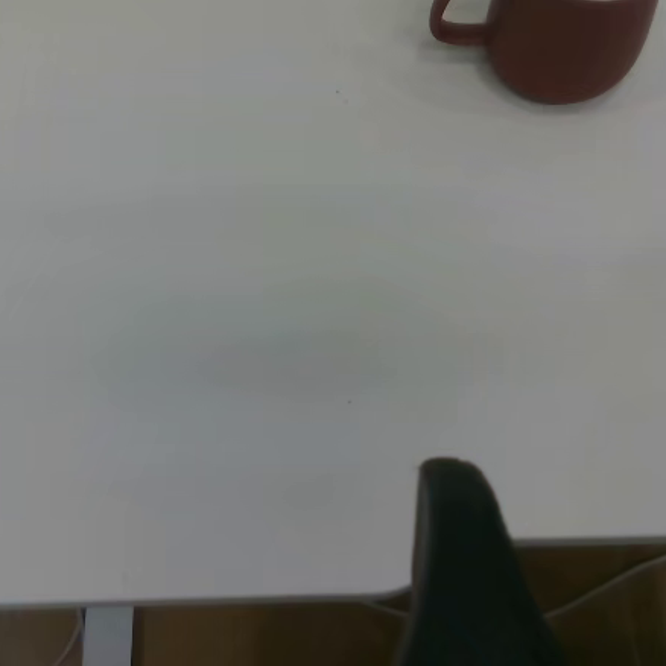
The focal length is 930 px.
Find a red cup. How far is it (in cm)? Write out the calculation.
Position in the image: (567, 20)
Opposite edges: (429, 20), (653, 20)
Size in the image = 653 - 429 = 224 px
Physical size: about 12.0 cm
Distance = focal length * physical size / size in the image = 930 * 12.0 / 224 = 49.8 cm
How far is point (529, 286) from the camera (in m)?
0.483
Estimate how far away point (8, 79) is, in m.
0.547
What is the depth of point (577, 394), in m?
0.457
